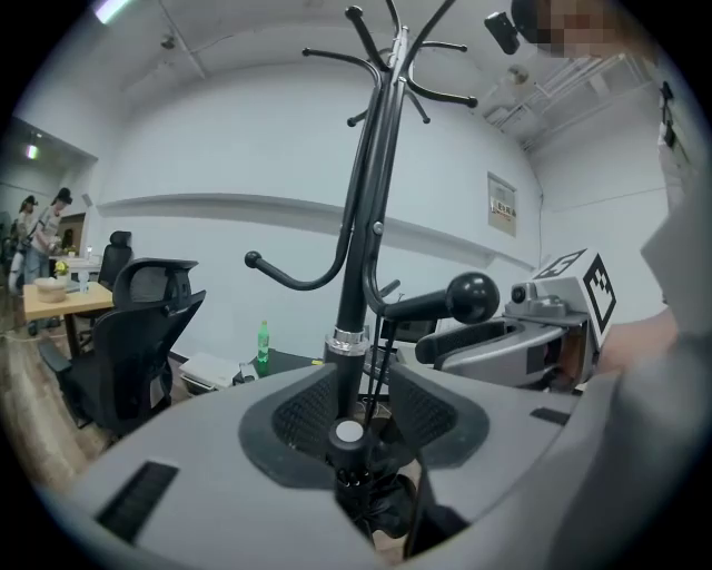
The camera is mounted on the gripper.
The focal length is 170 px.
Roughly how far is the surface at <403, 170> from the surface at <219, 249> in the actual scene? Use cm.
146.3 centimeters
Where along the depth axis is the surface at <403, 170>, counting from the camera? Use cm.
103.9 centimeters
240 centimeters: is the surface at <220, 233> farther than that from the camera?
No
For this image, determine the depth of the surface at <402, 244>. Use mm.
1206 millimeters
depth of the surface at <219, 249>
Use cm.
103.7 centimeters
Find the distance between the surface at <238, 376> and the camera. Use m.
0.646 meters
